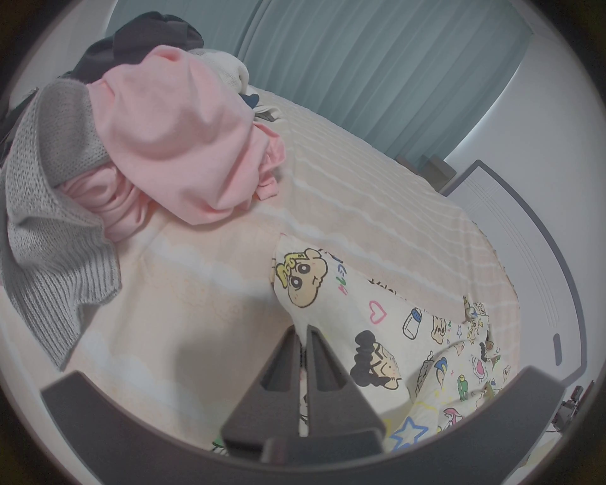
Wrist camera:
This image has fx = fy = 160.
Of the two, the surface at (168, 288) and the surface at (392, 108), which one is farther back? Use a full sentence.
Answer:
Measured from the camera, the farther of the surface at (168, 288) and the surface at (392, 108) is the surface at (392, 108).
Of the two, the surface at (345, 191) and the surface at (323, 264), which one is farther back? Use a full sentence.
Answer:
Measured from the camera, the farther of the surface at (345, 191) and the surface at (323, 264) is the surface at (345, 191).
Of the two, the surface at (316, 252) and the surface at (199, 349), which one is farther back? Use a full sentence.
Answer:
Measured from the camera, the farther of the surface at (316, 252) and the surface at (199, 349) is the surface at (316, 252).
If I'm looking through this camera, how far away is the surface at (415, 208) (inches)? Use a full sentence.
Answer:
Relative to the camera, the surface at (415, 208) sits at a depth of 16.7 inches.
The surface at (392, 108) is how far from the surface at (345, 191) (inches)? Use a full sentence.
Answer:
The direct distance between the surface at (345, 191) and the surface at (392, 108) works out to 46.0 inches.
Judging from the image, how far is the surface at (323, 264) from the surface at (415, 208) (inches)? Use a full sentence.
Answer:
From the surface at (323, 264) to the surface at (415, 208) it is 17.9 inches.
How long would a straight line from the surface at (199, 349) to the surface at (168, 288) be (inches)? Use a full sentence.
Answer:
A straight line from the surface at (199, 349) to the surface at (168, 288) would be 1.6 inches long.
